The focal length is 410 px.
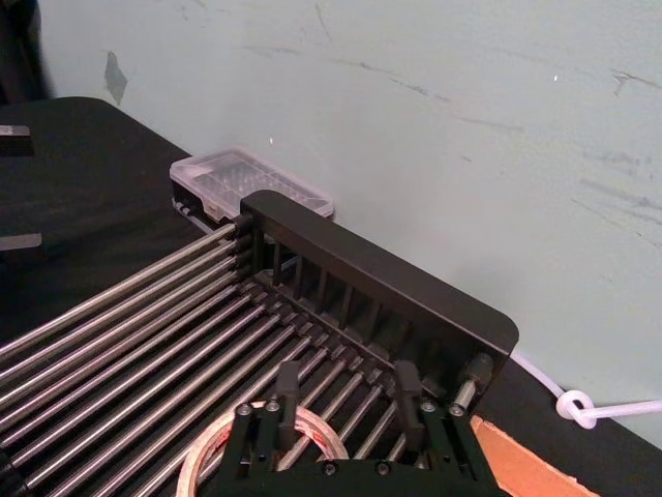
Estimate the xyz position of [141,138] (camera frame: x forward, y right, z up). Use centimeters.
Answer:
(58.1, -27.6, 16.7)

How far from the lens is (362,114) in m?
0.34

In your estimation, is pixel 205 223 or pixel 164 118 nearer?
pixel 205 223

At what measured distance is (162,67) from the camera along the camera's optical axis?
53.2 centimetres

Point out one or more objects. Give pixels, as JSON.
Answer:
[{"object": "white cord", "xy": [580, 406]}, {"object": "ring", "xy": [207, 450]}, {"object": "clear plastic case", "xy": [249, 181]}]

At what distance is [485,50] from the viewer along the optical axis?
0.26 meters

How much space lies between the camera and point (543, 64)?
9.46 inches

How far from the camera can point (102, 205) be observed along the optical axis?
440 mm

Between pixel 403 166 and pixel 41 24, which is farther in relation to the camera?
pixel 41 24

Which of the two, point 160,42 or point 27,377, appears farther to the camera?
point 160,42

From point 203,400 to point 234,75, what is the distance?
1.118 ft

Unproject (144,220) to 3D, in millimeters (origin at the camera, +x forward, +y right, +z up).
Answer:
(426, -199, 36)

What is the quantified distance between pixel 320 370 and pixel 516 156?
20.3 cm

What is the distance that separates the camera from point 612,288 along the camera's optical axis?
0.26 m

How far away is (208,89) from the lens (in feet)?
1.58

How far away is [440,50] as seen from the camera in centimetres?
27.9

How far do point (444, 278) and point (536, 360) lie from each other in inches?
3.86

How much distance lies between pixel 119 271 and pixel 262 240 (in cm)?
13.8
